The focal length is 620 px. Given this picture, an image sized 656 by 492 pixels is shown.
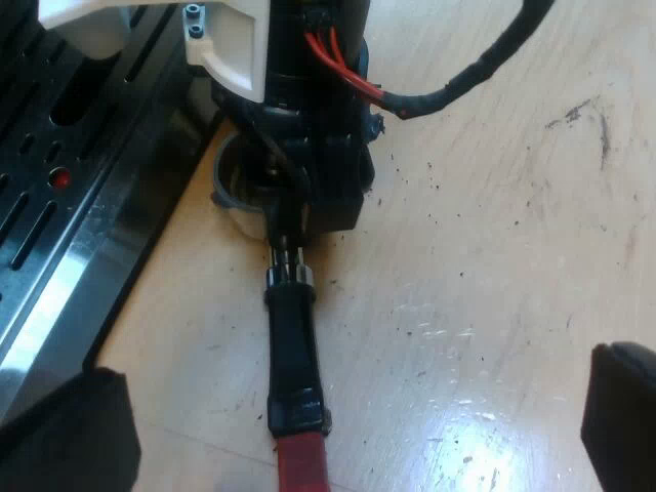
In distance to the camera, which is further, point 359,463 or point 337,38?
point 359,463

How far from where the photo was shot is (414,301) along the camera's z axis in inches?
12.34

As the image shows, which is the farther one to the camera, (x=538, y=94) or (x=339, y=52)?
(x=538, y=94)

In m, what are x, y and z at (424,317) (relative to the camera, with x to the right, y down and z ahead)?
(0.044, 0.028, 0.310)

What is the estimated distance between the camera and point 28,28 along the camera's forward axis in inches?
13.17

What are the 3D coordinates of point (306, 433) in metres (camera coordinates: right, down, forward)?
(-0.013, 0.078, 0.285)

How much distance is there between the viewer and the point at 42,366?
27.3 cm

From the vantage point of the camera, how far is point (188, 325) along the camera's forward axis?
319 mm

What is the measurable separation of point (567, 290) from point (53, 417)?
0.265m

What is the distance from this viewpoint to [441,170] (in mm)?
343

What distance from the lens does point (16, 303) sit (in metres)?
0.272

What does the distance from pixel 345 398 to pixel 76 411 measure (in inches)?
8.21

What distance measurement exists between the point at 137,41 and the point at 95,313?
0.141 metres

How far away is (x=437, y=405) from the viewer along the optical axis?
292 millimetres

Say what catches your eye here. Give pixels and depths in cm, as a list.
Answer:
- slotted drip tray [41,220]: 28.6 cm
- holder [290,275]: 30.3 cm

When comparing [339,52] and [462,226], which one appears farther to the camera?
[462,226]

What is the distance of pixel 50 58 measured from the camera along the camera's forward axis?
0.325 m

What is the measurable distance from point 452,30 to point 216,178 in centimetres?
17.8
